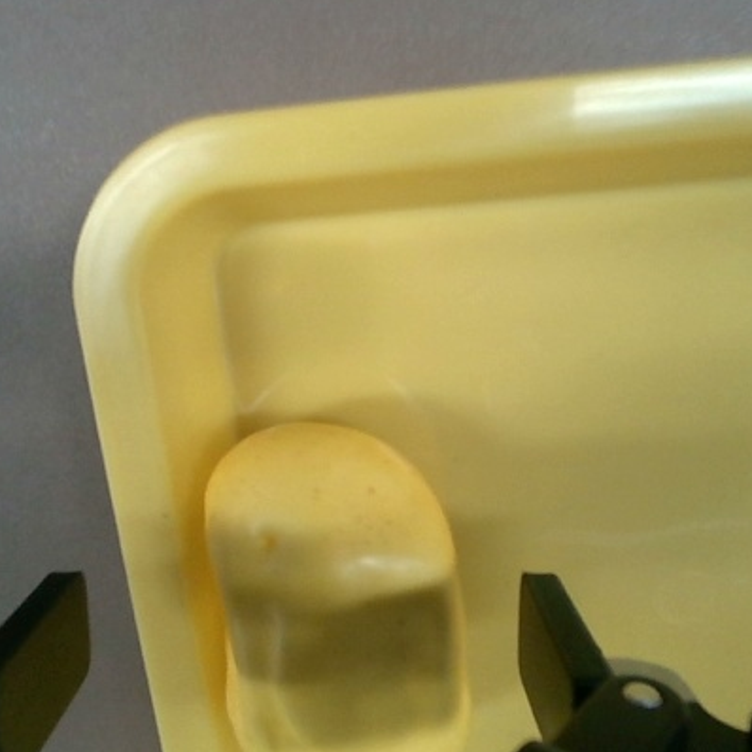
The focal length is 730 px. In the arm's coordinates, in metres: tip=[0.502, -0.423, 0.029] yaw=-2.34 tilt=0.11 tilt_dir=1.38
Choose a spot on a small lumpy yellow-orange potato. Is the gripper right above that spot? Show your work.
Small lumpy yellow-orange potato: pixel (331, 592)
Where the gripper would land: (305, 621)
Offset right in the image ≈ 0.006 m
Offset up in the image ≈ 0.008 m
Image right, in the arm's axes = (cos(yaw), sin(yaw)) = (cos(-2.34), sin(-2.34)) = (-0.696, -0.718)
Image up, in the arm's axes = (-sin(yaw), cos(yaw)) = (0.718, -0.696)
Move = offset right × image right + offset up × image up = 0.006 × (-0.696, -0.718) + 0.008 × (0.718, -0.696) = (0.002, -0.010) m
Goal = tip + move = (0.502, -0.423) + (0.002, -0.010) = (0.504, -0.433) m
Distance to move = √(0.002² + (-0.010)²) = 0.010 m
Lined up (within 0.02 m)? 0.010 < 0.02, so yes
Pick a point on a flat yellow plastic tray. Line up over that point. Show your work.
Flat yellow plastic tray: pixel (649, 337)
Where the gripper would land: (305, 621)
Offset right in the image ≈ 0.084 m
Offset up in the image ≈ 0.059 m
Image right, in the arm's axes = (cos(yaw), sin(yaw)) = (cos(-2.34), sin(-2.34)) = (-0.696, -0.718)
Image up, in the arm's axes = (-sin(yaw), cos(yaw)) = (0.718, -0.696)
Move = offset right × image right + offset up × image up = 0.084 × (-0.696, -0.718) + 0.059 × (0.718, -0.696) = (-0.016, -0.101) m
Goal = tip + move = (0.502, -0.423) + (-0.016, -0.101) = (0.486, -0.524) m
Distance to move = √((-0.016)² + (-0.101)²) = 0.102 m
Already lined up (within 0.02 m)? 0.102 ≥ 0.02, so no
